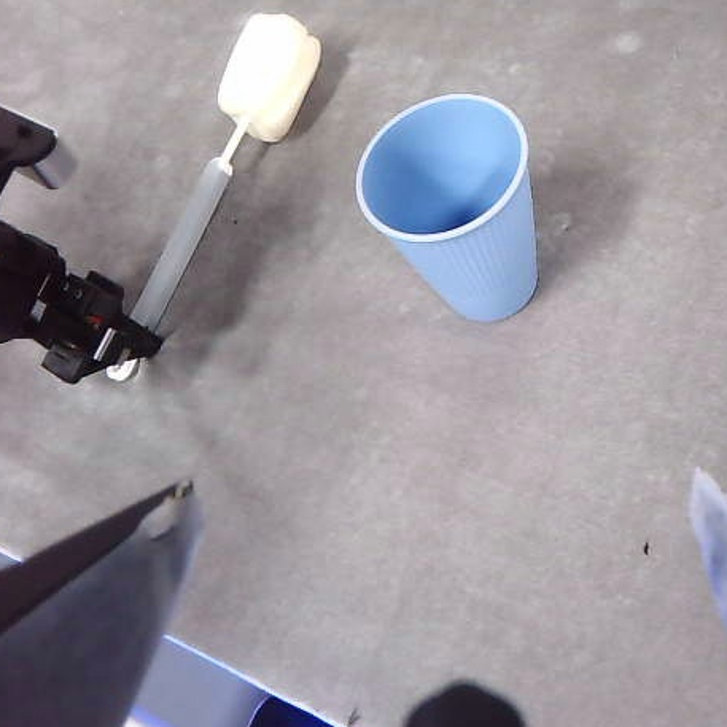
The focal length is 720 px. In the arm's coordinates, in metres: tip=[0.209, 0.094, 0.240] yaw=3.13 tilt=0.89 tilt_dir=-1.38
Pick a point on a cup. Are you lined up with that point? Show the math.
Cup: at (450, 207)
Where the gripper would land, going straight down: (568, 653)
Offset right in the picture: about -0.042 m
Offset up in the picture: about 0.219 m
Picture right, in the arm's axes = (cos(yaw), sin(yaw)) = (cos(3.13), sin(3.13)) = (-1.000, 0.012)
Picture up, in the arm's axes = (-sin(yaw), cos(yaw)) = (-0.012, -1.000)
Move = offset right * picture right + offset up * picture up = -0.042 * (-1.000, 0.012) + 0.219 * (-0.012, -1.000) = (0.039, -0.220) m
Target = tip + move = (0.209, 0.094) + (0.039, -0.220) = (0.248, -0.126) m
Distance to move = sqrt(0.039^2 + (-0.220)^2) = 0.223 m
Lined up (within 0.02 m)? 0.223 >= 0.02, so no
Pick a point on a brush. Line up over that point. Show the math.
Brush: at (194, 236)
Where the gripper would land, going straight down: (568, 653)
Offset right in the picture: about -0.221 m
Offset up in the picture: about 0.254 m
Picture right, in the arm's axes = (cos(yaw), sin(yaw)) = (cos(3.13), sin(3.13)) = (-1.000, 0.012)
Picture up, in the arm's axes = (-sin(yaw), cos(yaw)) = (-0.012, -1.000)
Move = offset right * picture right + offset up * picture up = -0.221 * (-1.000, 0.012) + 0.254 * (-0.012, -1.000) = (0.218, -0.257) m
Target = tip + move = (0.209, 0.094) + (0.218, -0.257) = (0.427, -0.163) m
Distance to move = sqrt(0.218^2 + (-0.257)^2) = 0.337 m
Lined up already (within 0.02 m)? 0.337 >= 0.02, so no
